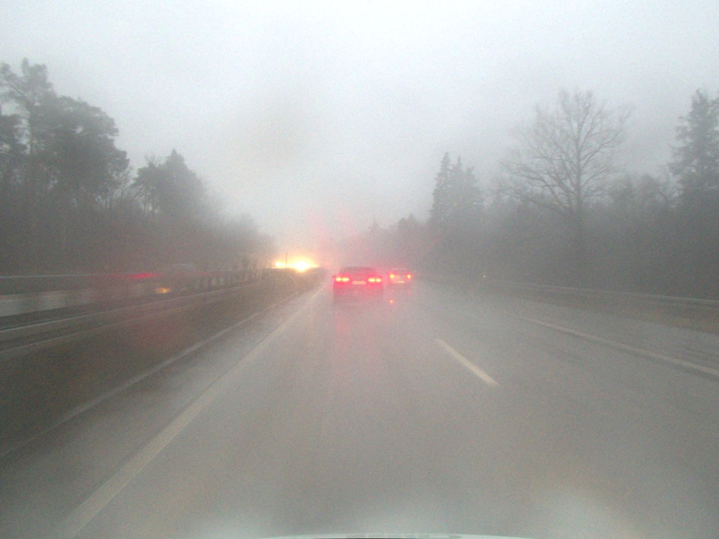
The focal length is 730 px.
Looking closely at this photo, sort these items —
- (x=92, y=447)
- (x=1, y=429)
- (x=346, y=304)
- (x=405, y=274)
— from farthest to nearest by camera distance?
(x=405, y=274), (x=346, y=304), (x=92, y=447), (x=1, y=429)

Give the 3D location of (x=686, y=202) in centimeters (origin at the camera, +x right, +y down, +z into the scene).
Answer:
(864, -169, 1907)

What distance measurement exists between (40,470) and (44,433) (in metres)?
0.56

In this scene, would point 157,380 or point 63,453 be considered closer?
point 63,453

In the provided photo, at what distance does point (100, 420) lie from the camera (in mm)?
7228

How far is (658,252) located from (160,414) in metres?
15.8

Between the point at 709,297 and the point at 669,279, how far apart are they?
41.7 inches

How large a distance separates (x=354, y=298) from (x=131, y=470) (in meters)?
19.8

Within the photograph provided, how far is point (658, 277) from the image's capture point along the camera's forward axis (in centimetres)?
1933

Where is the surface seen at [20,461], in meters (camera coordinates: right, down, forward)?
(-2.62, 1.41, 5.64)

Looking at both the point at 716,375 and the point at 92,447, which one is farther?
the point at 716,375

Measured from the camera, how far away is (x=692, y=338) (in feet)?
61.9

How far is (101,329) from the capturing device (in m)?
10.3

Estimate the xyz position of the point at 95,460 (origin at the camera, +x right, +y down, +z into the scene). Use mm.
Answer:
(-2097, 1442, 5789)

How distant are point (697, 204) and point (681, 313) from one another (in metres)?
2.76

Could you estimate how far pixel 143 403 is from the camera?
837 cm

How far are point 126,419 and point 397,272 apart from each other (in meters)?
45.3

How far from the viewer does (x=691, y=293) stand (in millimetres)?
19100

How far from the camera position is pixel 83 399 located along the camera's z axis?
7.62m

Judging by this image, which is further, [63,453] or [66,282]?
[66,282]

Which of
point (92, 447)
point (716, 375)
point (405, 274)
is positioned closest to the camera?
point (92, 447)

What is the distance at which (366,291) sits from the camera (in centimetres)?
2527

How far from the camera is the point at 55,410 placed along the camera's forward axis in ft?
21.0
